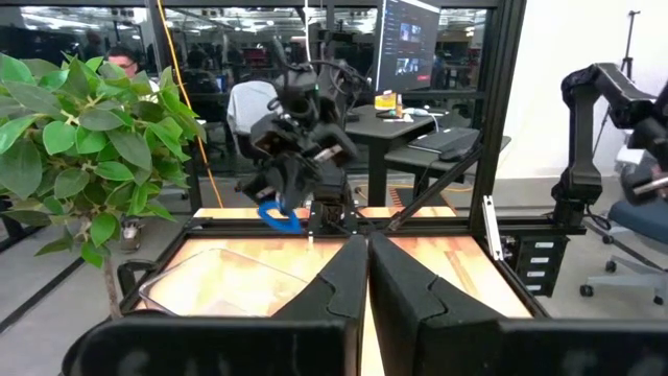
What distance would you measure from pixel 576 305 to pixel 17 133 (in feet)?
7.290

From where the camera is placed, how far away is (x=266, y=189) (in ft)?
1.701

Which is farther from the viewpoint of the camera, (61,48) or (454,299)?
(61,48)

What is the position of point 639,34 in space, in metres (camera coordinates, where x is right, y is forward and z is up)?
(2.742, 3.038, 1.422)

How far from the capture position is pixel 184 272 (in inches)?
27.97

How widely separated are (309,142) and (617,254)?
2.512 metres

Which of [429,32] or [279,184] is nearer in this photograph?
[279,184]

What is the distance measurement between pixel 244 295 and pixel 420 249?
0.402m

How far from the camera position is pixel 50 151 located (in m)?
0.230

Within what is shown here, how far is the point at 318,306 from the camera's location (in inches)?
2.38

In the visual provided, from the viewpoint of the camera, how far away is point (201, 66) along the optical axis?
3411 millimetres

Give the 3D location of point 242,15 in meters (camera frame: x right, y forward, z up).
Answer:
(-0.926, 3.296, 1.735)

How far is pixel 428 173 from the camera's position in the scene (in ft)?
4.003

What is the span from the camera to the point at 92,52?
3.092 metres

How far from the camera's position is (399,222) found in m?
0.847

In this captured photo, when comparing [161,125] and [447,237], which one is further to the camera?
[447,237]
